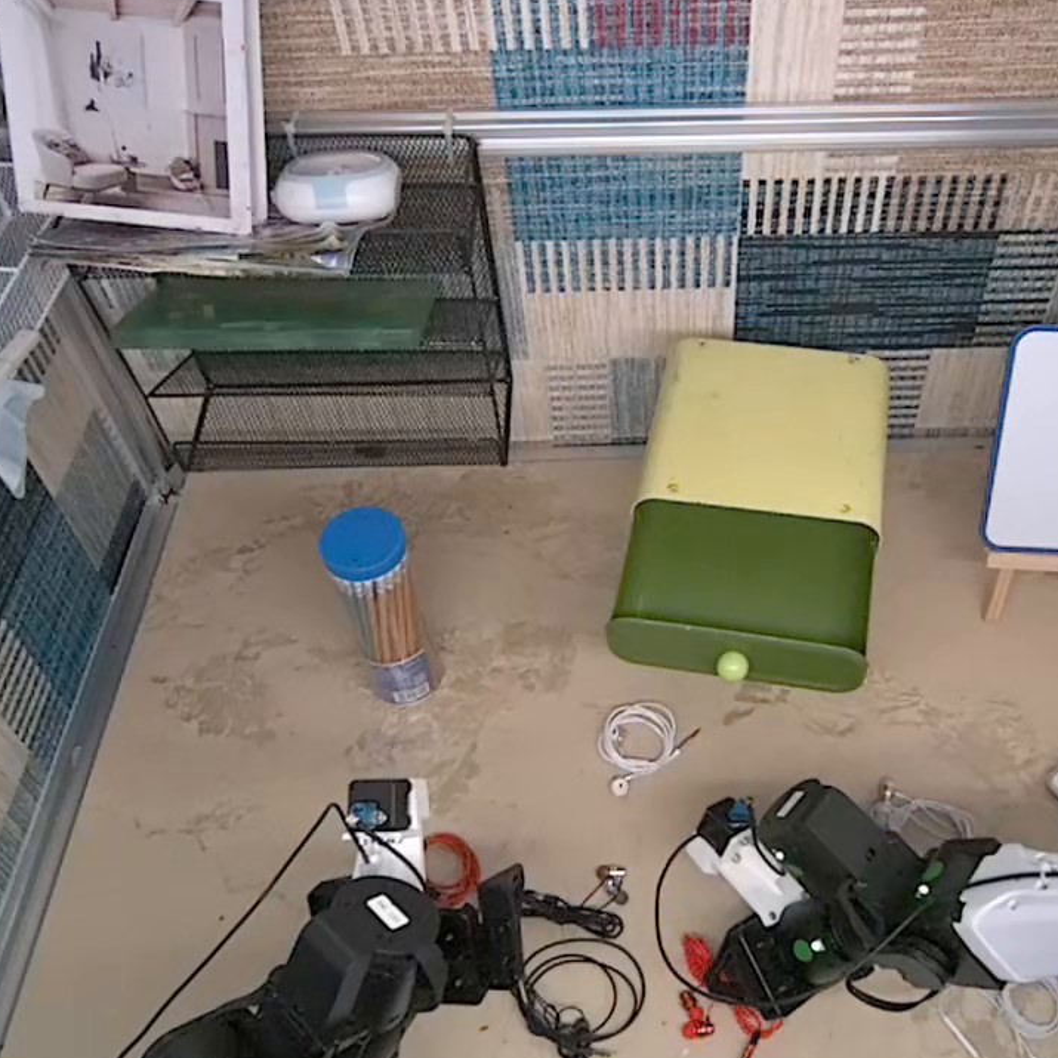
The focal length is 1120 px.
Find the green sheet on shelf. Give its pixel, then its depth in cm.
(187, 315), 100.2 cm
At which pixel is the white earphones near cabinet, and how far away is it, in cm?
(637, 736), 100.4 cm
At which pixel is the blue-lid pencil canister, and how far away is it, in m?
(366, 549), 0.890 m
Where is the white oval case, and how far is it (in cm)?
(335, 185), 88.3 cm
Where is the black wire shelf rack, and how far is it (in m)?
(366, 324), 0.955 m
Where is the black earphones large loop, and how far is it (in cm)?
(574, 993), 86.7 cm
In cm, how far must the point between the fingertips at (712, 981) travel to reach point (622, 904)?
9.5
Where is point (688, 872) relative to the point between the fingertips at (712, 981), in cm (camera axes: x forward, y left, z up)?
-3.1, 1.9, 9.3
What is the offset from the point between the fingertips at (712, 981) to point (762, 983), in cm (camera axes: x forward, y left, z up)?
-9.7, -3.0, 3.6
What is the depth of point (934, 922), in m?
0.64
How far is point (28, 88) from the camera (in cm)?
81.0
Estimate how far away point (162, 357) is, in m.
1.15
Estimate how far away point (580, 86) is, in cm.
94.9
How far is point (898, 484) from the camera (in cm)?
119.8
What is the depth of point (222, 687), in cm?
104.4
